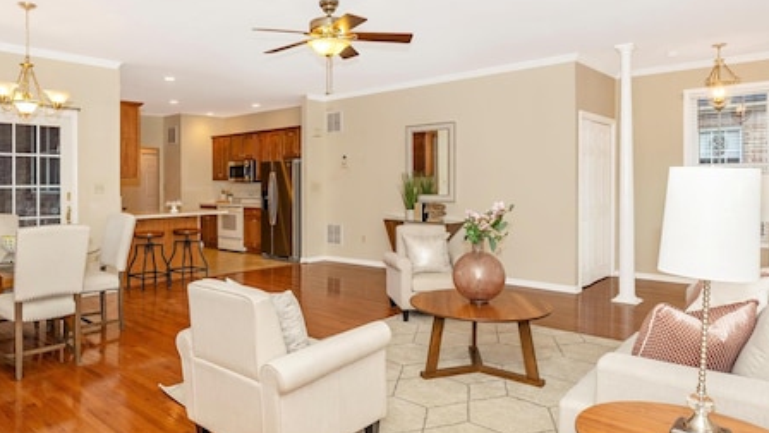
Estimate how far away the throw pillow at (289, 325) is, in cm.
249.4
